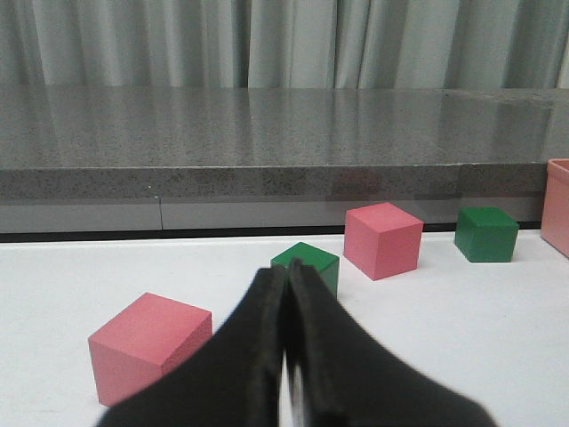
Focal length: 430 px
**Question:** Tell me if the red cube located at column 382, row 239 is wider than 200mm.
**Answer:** Nope

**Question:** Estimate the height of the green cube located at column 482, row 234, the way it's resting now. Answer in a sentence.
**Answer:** It stands 52mm high.

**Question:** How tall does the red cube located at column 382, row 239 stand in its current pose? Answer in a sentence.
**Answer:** Its top is 61mm up.

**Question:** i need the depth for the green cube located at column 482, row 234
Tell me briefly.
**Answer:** 498mm from the camera.

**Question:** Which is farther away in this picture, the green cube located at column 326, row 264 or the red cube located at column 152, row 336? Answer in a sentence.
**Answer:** The green cube sits farther back.

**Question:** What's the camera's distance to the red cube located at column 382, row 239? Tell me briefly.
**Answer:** 461mm from the camera.

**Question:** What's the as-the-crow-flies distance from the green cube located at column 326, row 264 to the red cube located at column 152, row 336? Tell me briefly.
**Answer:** approx 177mm

